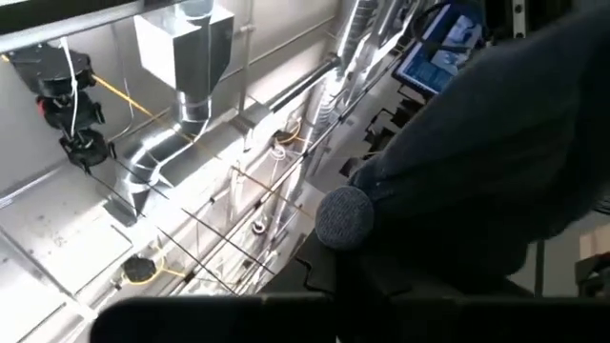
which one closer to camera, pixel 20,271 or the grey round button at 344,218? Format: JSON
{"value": "grey round button at 344,218"}
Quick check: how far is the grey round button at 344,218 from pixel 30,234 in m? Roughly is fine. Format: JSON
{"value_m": 2.8}
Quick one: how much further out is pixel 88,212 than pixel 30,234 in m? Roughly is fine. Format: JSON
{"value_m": 0.3}
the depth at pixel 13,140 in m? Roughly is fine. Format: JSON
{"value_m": 1.7}
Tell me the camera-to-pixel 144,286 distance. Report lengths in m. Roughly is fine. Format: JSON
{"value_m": 3.3}
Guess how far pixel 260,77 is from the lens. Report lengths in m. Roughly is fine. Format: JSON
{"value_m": 3.7}
